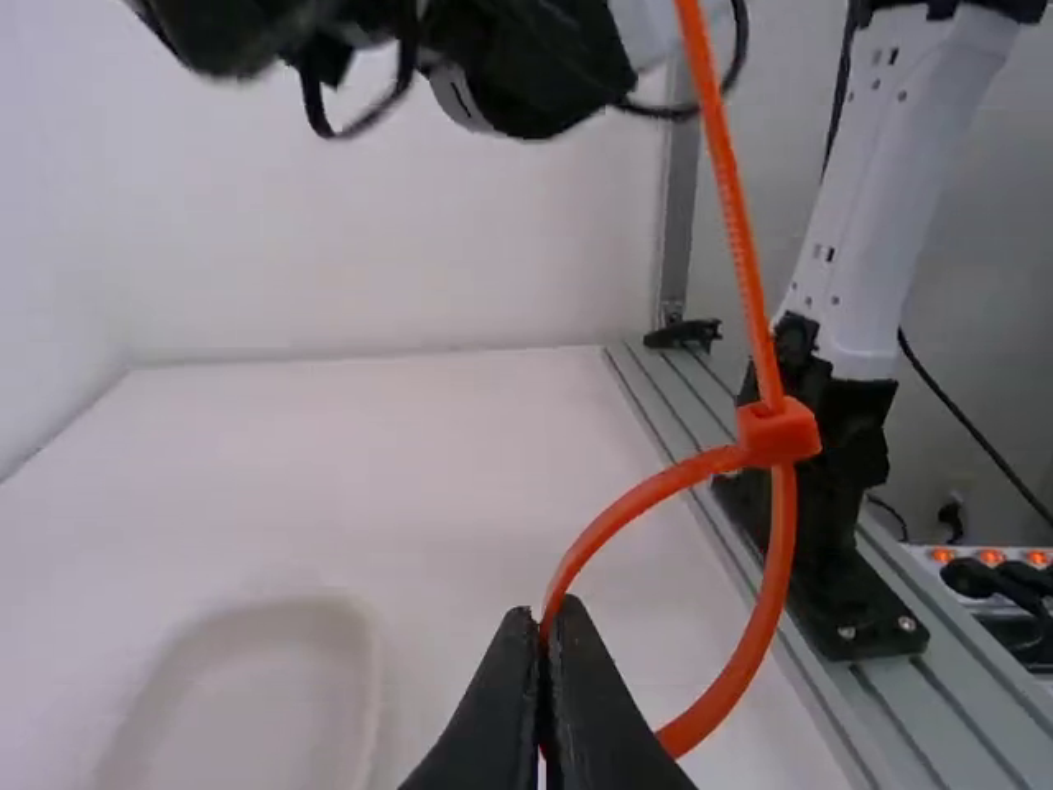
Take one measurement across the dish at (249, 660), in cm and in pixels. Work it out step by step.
Real span ≈ 14.4 cm
Opposite edges: (140, 693), (379, 693)
Apparent span = 379 − 140 = 239 px
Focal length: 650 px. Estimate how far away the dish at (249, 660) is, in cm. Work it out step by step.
Depth = focal length × real span ÷ apparent span = 650 × 14.4 ÷ 239 = 39.2 cm
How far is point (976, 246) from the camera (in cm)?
96.6
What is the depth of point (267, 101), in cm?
79.7
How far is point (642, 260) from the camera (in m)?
0.941
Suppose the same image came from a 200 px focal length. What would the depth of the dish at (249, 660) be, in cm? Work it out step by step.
Depth = focal length × real span ÷ apparent span = 200 × 14.4 ÷ 239 = 12.1 cm
